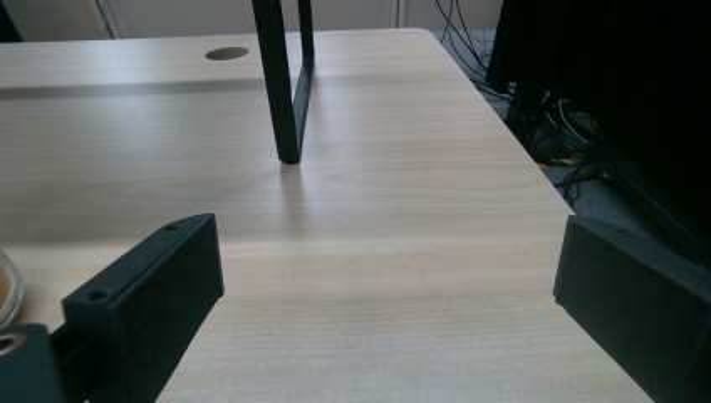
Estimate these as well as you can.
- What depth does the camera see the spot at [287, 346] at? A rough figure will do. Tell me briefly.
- Maybe 6 in.
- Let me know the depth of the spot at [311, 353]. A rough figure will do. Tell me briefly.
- The spot at [311, 353] sits about 6 in away.
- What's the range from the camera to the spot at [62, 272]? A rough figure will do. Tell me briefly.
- Approximately 7 in.
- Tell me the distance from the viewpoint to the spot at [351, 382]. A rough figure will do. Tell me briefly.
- Approximately 5 in.
